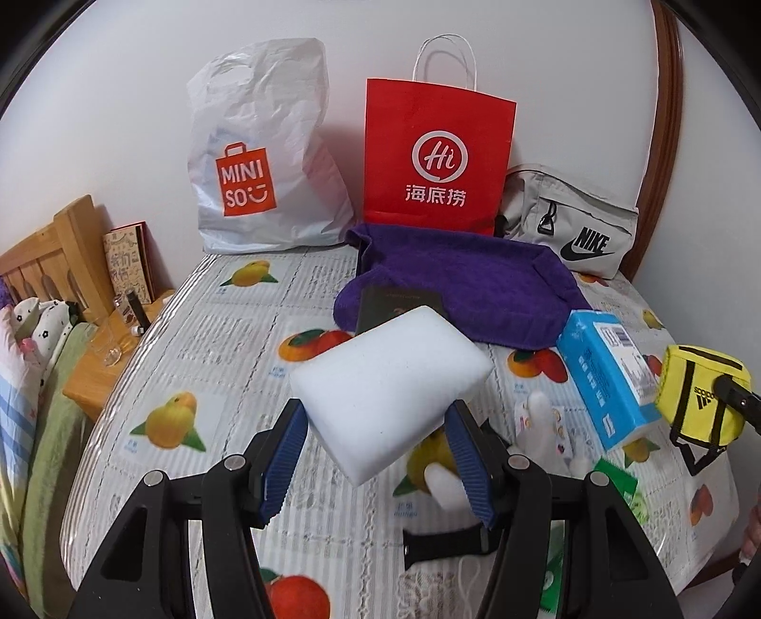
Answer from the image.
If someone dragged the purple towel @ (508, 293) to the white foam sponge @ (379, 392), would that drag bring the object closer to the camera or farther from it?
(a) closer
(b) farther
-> (a)
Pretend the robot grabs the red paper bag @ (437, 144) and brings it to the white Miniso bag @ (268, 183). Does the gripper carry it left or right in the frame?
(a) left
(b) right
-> (a)
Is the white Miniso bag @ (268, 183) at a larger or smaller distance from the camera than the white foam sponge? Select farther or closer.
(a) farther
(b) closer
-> (a)
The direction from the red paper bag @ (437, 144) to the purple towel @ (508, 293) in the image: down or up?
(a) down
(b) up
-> (a)
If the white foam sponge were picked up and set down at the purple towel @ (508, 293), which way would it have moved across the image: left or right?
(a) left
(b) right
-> (b)
